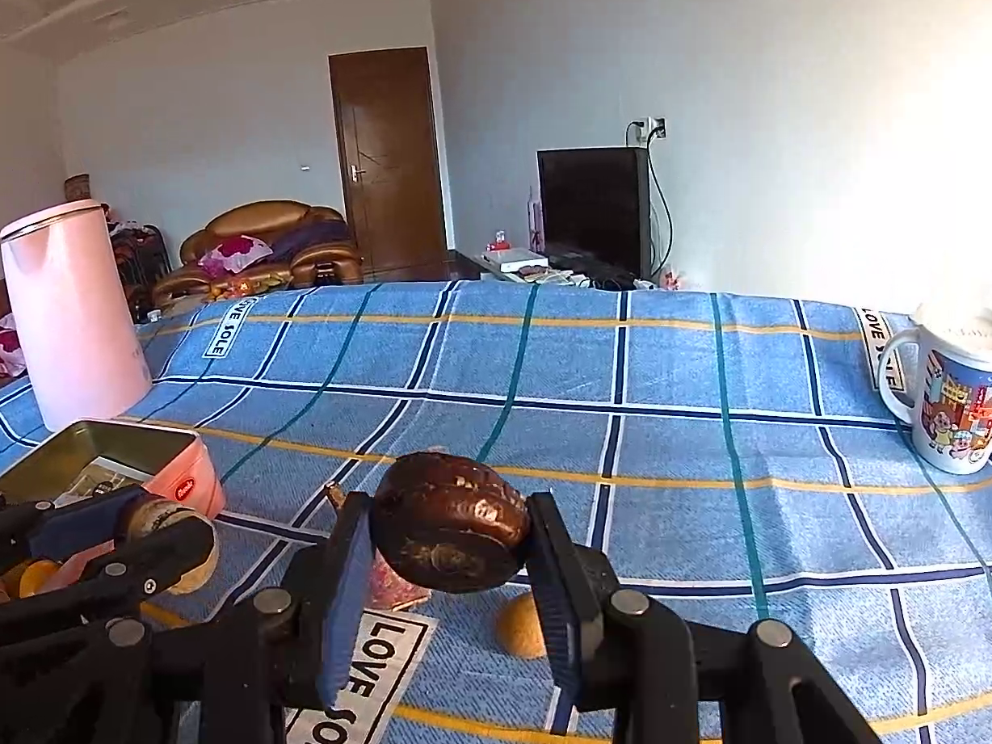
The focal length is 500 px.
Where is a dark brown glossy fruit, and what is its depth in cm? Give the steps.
Position in the image: (450, 527)
Edges: (372, 509), (524, 537)
Size in the image = √((524 - 372)² + (537 - 509)²) = 155 px
True size ≈ 3.4 cm
Distance from the camera = focal length · true size / size in the image = 500 · 3.4 / 155 = 11.0 cm
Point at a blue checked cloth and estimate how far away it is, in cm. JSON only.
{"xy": [720, 443], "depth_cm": 28.1}
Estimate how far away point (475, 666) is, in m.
0.171
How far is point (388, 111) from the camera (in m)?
3.956
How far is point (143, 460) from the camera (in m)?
0.300
